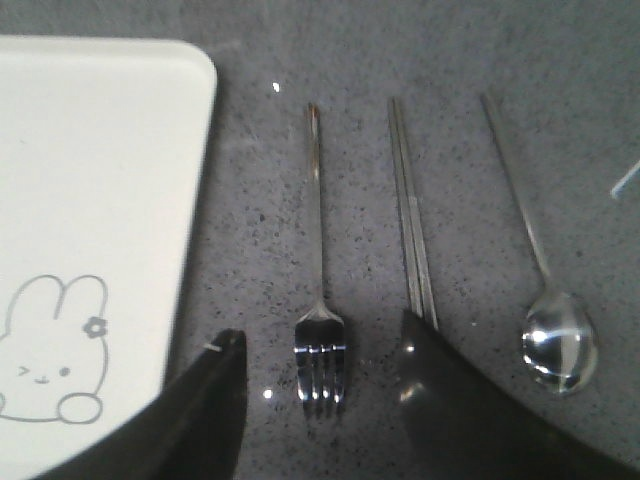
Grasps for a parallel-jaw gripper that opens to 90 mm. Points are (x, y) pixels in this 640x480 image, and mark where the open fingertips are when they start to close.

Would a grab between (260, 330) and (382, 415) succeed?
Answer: No

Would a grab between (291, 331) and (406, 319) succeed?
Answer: No

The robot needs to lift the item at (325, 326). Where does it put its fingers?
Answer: [[260, 342], [380, 347]]

